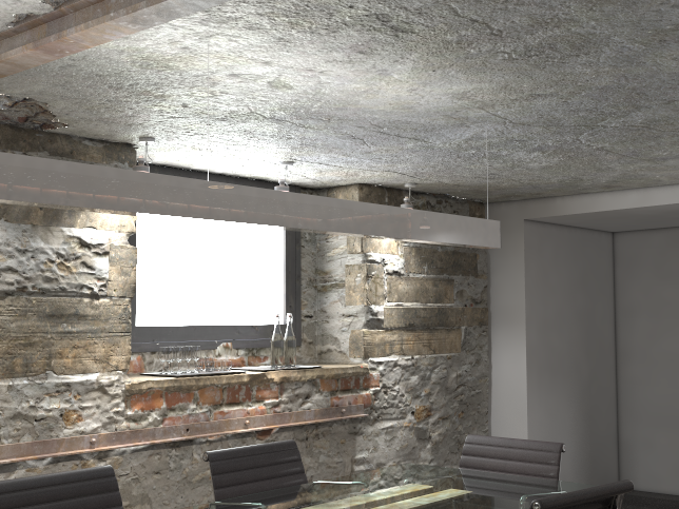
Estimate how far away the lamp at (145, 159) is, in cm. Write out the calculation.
Edge pixels: (147, 135), (141, 171)
Physical size ≈ 16.2 cm
Size in the image = √((147 - 141)² + (171 - 135)²) = 36 px
Focal length ≈ 940 px
Distance from the camera = focal length × physical size / size in the image = 940 × 16.2 / 36 = 423.0 cm
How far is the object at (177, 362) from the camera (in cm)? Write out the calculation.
Edge pixels: (159, 360), (201, 360)
Physical size ≈ 20.4 cm
Size in the image = 201 - 159 = 42 px
Distance from the camera = focal length × physical size / size in the image = 940 × 20.4 / 42 = 456.6 cm
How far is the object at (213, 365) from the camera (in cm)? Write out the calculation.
Edge pixels: (194, 366), (231, 363)
Physical size ≈ 18.7 cm
Size in the image = √((231 - 194)² + (366 - 363)²) = 37 px
Distance from the camera = focal length × physical size / size in the image = 940 × 18.7 / 37 = 475.1 cm
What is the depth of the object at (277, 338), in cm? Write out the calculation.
Edge pixels: (277, 315), (276, 368)
Physical size ≈ 28.7 cm
Size in the image = √((277 - 276)² + (368 - 315)²) = 53 px
Distance from the camera = focal length × physical size / size in the image = 940 × 28.7 / 53 = 509.0 cm
